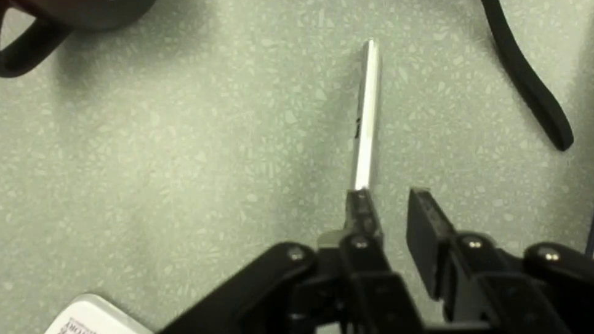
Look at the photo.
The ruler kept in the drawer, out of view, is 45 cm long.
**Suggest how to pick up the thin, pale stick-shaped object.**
Grip it gently across its middle.

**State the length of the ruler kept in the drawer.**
45 cm

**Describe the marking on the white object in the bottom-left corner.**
It has lines of dark printed lettering on it.

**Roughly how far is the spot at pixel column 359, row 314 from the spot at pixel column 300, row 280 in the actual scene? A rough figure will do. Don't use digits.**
One inch

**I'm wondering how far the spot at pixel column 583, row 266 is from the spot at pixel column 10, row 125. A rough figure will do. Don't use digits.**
Ten inches

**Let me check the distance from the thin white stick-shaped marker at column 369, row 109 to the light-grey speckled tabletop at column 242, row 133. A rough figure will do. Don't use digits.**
Three inches

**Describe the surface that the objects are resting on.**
The objects are on a light grey-green tabletop with pale speckles.

